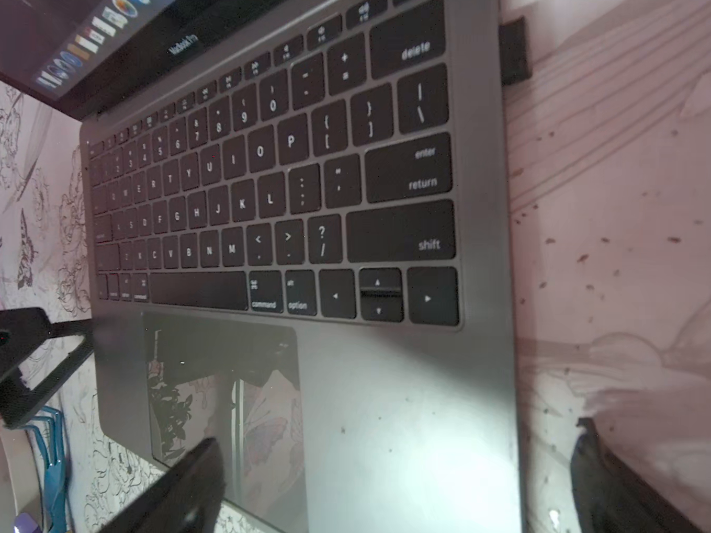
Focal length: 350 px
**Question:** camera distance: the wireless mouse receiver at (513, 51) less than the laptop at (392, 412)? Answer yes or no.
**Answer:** Yes.

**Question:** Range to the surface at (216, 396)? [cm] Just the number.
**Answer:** 19.0

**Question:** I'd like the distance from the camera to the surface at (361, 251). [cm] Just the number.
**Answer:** 12.5

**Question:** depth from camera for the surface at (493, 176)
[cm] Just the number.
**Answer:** 9.3

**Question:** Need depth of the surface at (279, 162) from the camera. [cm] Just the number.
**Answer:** 14.9

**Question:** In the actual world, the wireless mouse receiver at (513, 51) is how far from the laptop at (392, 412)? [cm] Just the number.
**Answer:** 11.2

